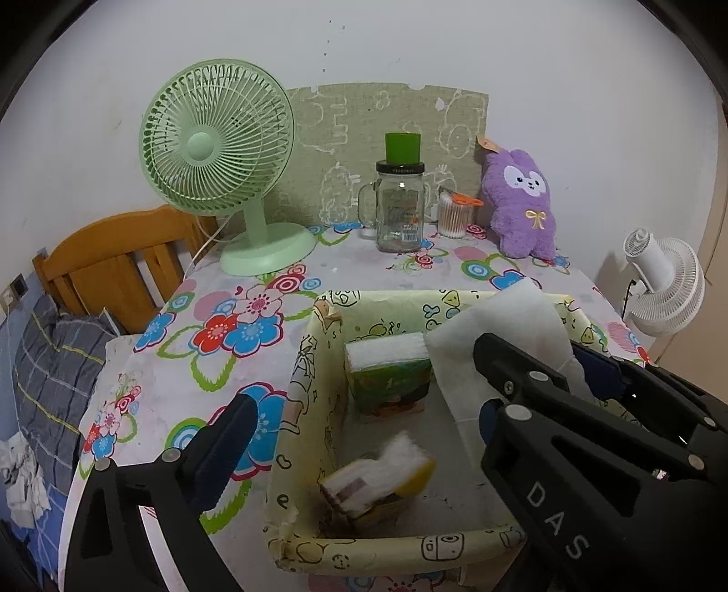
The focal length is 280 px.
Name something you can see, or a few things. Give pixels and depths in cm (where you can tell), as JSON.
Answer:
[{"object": "green fan", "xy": [219, 146], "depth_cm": 24.1}, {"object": "green lid", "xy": [402, 149], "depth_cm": 34.0}, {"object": "cotton swab cup", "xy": [454, 214], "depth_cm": 45.0}, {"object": "green tissue pack", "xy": [389, 378], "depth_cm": 16.8}, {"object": "white fan", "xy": [664, 283]}, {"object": "pale yellow cartoon-print box", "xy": [300, 383], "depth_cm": 13.1}]

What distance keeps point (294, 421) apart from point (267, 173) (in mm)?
304

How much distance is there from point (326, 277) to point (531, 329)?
12.28 inches

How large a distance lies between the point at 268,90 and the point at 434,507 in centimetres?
42.0

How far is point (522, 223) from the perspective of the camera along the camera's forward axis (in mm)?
394

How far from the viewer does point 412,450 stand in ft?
0.387

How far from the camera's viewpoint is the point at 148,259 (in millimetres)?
533

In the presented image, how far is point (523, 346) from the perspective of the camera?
4.23 inches

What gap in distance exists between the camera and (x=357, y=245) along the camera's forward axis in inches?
18.13

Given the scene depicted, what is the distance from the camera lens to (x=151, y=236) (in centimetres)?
49.0

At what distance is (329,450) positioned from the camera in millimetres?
153

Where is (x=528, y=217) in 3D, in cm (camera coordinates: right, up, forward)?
(27.0, 16.8, 39.0)

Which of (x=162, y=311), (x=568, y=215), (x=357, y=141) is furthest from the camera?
(x=568, y=215)

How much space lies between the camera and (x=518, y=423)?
0.175 feet

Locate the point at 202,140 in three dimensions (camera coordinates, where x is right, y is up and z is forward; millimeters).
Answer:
(-185, 200, 227)

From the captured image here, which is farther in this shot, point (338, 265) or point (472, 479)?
point (338, 265)

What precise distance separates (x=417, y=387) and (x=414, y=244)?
0.293 m

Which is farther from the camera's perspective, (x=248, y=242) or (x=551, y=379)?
(x=248, y=242)
